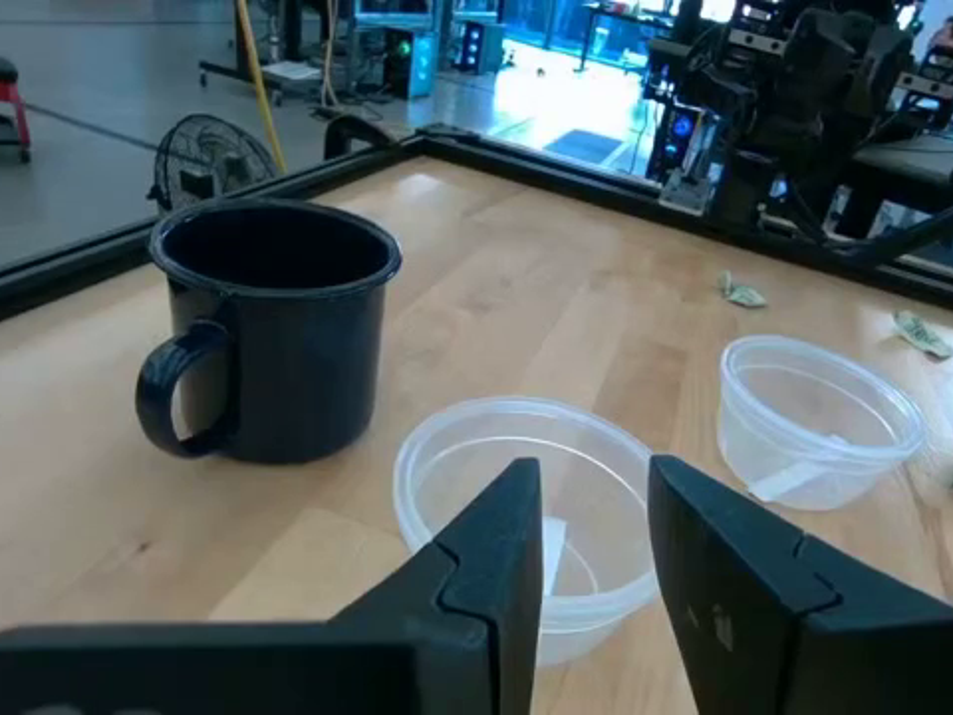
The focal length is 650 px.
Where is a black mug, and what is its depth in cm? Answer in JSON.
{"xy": [276, 267], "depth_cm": 32.5}
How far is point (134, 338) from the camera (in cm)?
34.6
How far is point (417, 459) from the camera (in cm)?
23.5
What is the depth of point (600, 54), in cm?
455.1
